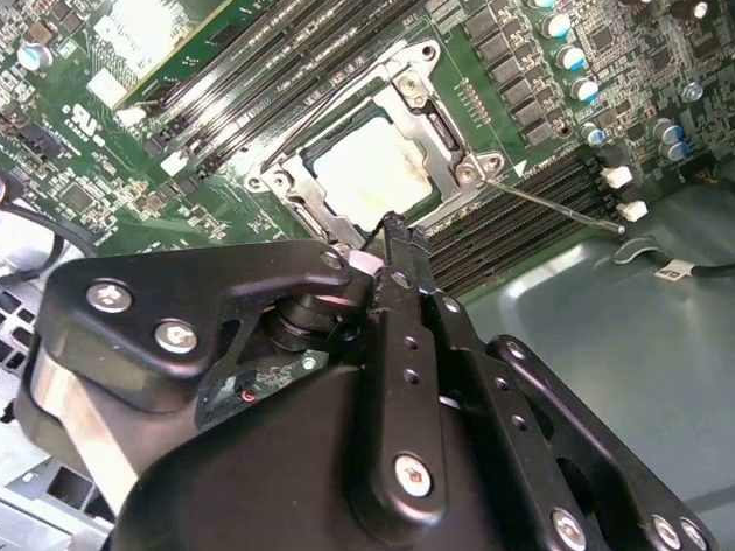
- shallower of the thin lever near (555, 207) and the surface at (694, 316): the surface at (694, 316)
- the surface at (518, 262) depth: 23.4 cm
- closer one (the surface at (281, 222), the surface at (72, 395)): the surface at (72, 395)
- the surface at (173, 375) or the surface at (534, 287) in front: the surface at (173, 375)
